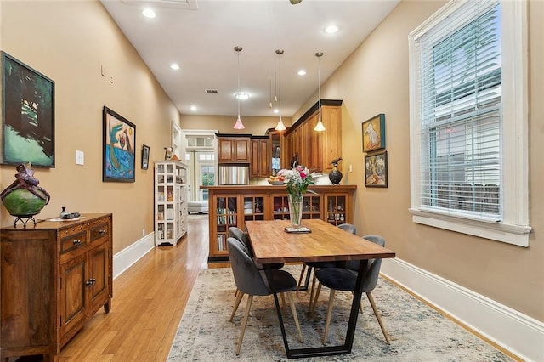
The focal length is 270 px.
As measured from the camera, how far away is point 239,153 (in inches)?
297

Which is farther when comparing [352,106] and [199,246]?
[199,246]

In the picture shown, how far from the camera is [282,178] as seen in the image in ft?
8.07

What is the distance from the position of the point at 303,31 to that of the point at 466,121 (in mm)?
2362

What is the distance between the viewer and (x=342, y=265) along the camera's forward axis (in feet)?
8.24

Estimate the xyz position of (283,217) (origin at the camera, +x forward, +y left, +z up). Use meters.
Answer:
(4.18, -0.18, -0.58)

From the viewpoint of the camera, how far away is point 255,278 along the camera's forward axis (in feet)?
6.18

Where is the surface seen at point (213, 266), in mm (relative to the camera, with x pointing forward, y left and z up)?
(3811, 829, -1216)

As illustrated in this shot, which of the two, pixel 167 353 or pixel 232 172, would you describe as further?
pixel 232 172

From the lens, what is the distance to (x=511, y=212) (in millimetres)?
1840

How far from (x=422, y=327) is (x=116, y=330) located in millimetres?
2448

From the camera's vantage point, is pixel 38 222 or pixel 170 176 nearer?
pixel 38 222

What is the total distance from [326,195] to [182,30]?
122 inches

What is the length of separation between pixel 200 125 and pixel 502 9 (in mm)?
7213

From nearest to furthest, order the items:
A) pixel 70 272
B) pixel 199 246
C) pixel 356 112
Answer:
pixel 70 272, pixel 356 112, pixel 199 246

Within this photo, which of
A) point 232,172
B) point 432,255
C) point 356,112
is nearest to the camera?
point 432,255

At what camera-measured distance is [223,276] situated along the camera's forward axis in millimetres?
3391

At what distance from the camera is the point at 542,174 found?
1694 millimetres

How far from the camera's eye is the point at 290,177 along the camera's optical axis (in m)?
2.40

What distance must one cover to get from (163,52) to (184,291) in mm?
3505

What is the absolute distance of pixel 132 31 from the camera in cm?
358

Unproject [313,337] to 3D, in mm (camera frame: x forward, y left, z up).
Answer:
(2006, -309, -1175)

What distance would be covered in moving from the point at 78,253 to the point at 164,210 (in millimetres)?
3273
